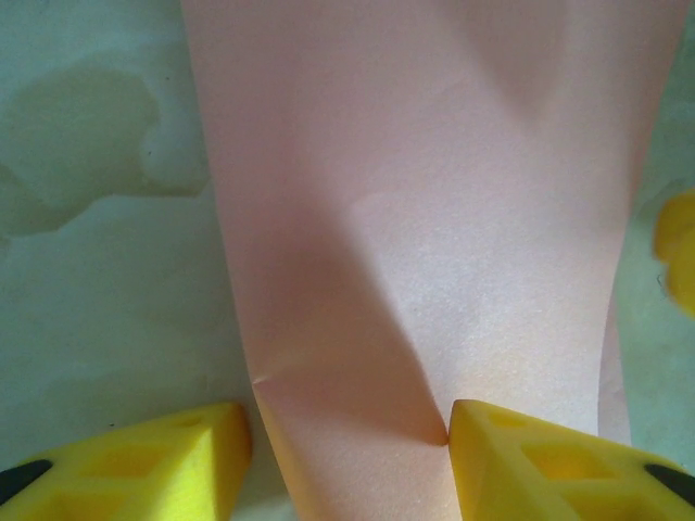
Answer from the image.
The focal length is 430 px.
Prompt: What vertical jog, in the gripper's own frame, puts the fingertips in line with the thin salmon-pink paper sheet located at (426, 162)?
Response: Up by 5.0 cm

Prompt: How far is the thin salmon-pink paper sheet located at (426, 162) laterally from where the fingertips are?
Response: Right by 1.9 cm

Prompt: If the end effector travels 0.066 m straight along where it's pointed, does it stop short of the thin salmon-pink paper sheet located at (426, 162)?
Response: No

